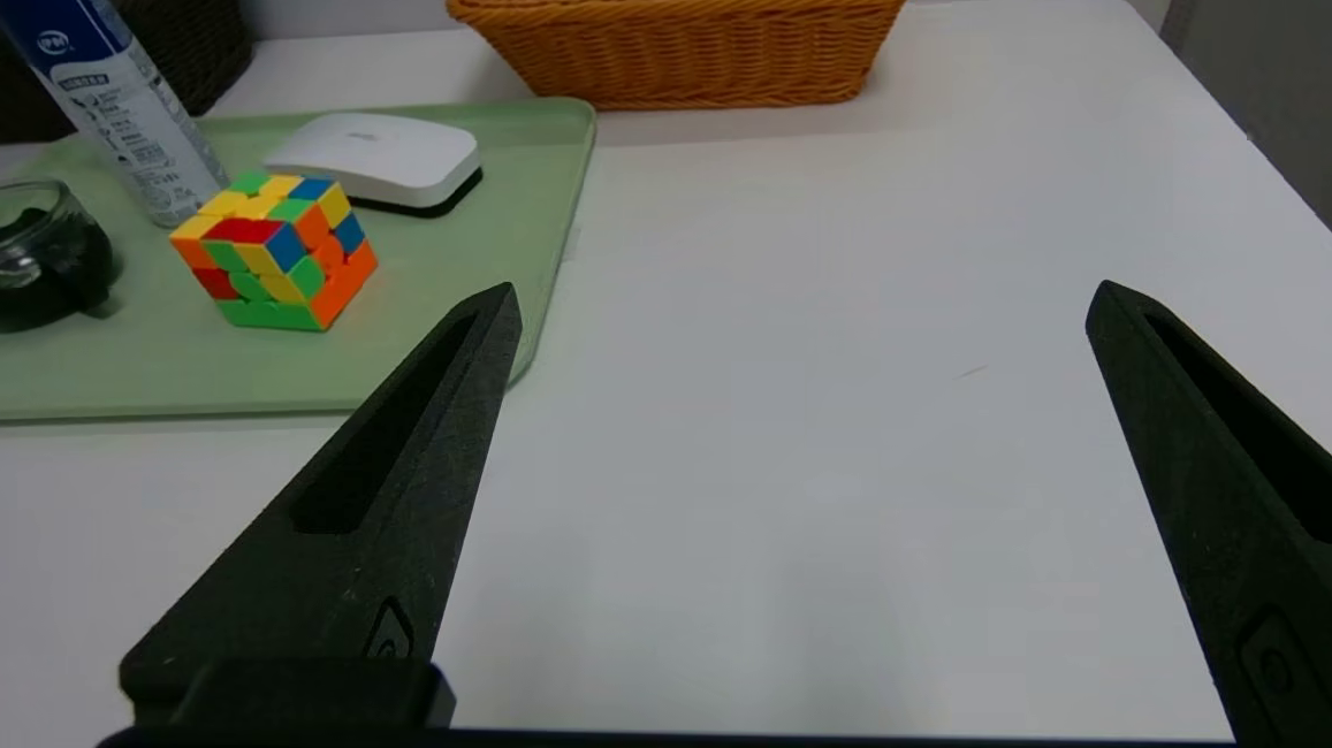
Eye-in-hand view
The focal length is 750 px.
<question>Interpolating halfway from the multicoloured puzzle cube at (273, 245) toward the bottle at (63, 24), is the new point to the right or left of where you started?</question>
<answer>left</answer>
<question>In a mirror-image copy of this picture, where would the bottle at (63, 24) be relative to the multicoloured puzzle cube at (273, 245): right or left?</question>
<answer>right</answer>
